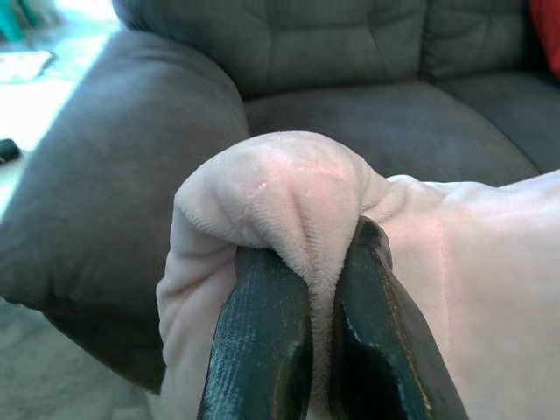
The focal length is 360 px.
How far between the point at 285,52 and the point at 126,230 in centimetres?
58.4

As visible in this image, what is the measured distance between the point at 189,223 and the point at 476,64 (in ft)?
3.19

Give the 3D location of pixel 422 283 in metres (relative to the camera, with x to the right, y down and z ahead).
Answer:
(0.041, 0.023, 0.104)

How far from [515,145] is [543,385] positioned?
2.165 feet

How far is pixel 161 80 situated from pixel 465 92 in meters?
0.67

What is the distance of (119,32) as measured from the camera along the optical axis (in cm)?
68.8

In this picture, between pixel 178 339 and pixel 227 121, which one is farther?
pixel 227 121

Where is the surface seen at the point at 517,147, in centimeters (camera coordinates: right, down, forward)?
(42.0, -10.6, 63.0)

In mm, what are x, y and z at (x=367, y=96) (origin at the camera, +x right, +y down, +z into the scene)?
(184, -240, 768)

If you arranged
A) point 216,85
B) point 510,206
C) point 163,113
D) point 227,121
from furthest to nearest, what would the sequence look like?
1. point 216,85
2. point 227,121
3. point 163,113
4. point 510,206

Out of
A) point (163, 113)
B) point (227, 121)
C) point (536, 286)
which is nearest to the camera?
point (536, 286)

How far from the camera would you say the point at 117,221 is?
312 mm

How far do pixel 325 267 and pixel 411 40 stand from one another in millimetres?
907

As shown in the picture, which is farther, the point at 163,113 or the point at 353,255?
the point at 163,113

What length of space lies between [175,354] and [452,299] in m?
0.09

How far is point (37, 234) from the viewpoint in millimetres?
300

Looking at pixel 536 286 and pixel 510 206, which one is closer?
pixel 536 286

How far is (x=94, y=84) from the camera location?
0.51 m

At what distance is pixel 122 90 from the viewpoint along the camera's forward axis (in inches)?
18.94

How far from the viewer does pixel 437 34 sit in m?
0.83

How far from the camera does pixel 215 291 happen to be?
111mm

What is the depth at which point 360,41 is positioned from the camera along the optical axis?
78.8 centimetres

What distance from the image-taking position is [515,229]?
11.6 centimetres
